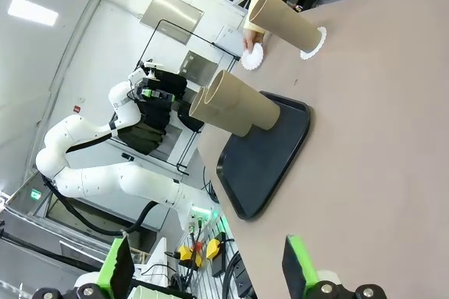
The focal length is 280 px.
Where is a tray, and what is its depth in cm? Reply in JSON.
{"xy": [265, 163], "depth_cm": 58.4}
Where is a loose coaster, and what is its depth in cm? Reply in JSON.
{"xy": [253, 59], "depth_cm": 93.6}
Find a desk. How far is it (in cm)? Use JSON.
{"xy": [387, 163], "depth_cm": 29.7}
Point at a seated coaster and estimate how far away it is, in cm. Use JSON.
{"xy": [322, 33], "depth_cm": 56.8}
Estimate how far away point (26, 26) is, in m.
2.359
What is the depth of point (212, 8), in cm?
388.0
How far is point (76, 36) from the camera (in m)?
3.549
